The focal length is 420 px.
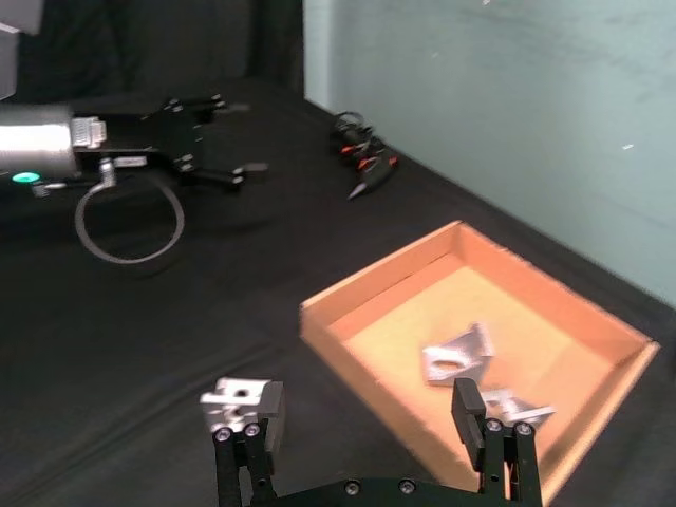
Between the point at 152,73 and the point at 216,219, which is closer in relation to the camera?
the point at 216,219

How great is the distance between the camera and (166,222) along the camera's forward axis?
445 millimetres

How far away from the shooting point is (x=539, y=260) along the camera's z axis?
0.460m

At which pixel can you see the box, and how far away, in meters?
(364, 290), 0.371 meters

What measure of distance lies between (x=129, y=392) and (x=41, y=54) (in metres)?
0.665

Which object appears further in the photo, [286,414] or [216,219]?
[216,219]

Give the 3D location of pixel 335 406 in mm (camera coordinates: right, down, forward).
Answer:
(-1, 111, 303)

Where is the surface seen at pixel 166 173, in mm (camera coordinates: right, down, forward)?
(-145, -69, 352)

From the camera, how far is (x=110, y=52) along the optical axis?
2.403 feet

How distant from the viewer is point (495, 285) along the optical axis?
41.9 cm

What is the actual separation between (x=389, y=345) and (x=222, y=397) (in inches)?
5.81

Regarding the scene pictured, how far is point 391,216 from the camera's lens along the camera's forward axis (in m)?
0.499

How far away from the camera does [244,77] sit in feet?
2.678

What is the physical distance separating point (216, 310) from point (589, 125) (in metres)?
0.646

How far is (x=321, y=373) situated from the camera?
12.73 inches

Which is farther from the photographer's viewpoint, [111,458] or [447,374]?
[447,374]

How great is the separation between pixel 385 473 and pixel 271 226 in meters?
0.276

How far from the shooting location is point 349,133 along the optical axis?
569 mm
